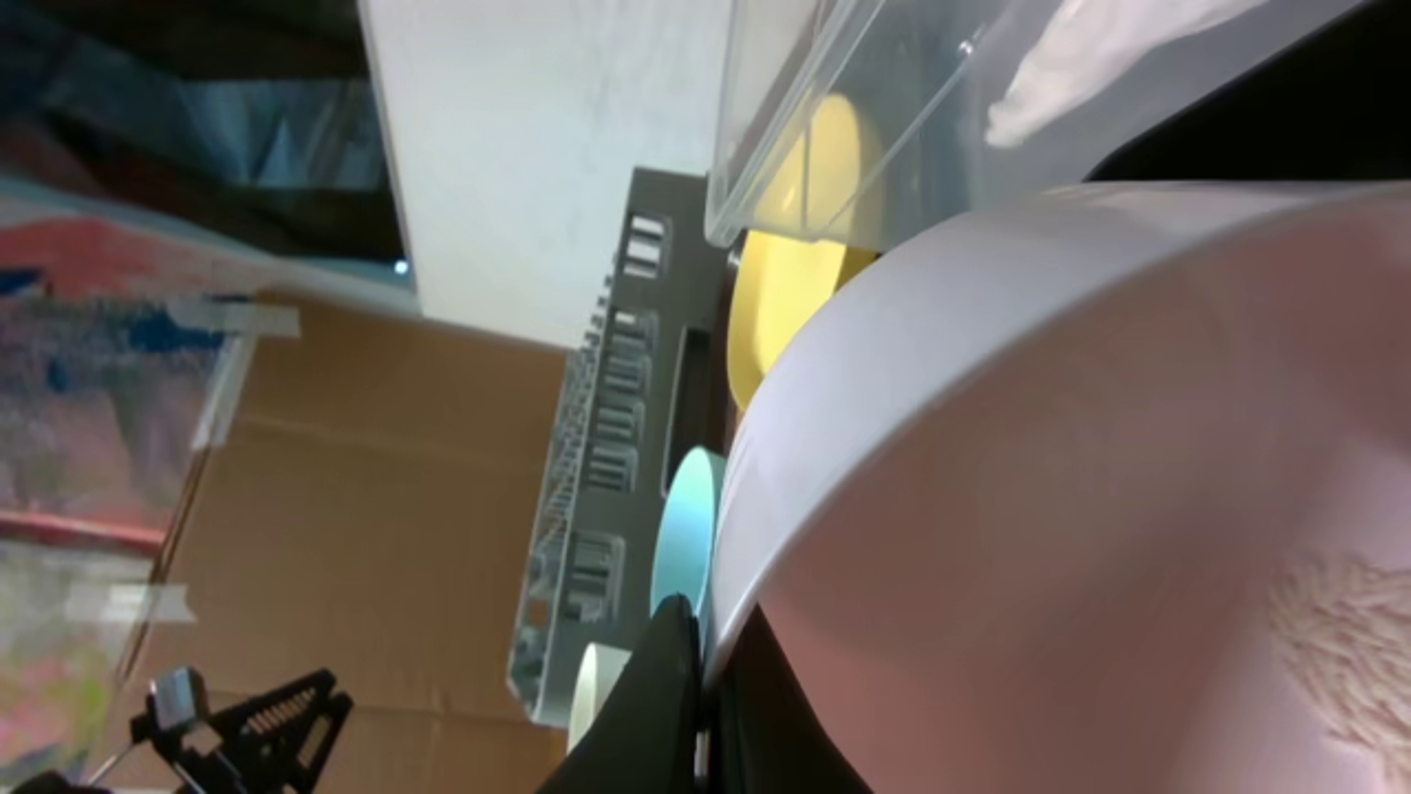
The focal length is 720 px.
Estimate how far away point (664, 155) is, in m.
0.727
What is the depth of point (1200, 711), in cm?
12.9
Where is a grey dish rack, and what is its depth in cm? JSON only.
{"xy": [629, 420], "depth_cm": 56.9}
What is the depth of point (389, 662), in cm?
103.8
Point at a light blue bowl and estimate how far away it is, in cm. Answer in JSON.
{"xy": [693, 497], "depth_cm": 43.9}
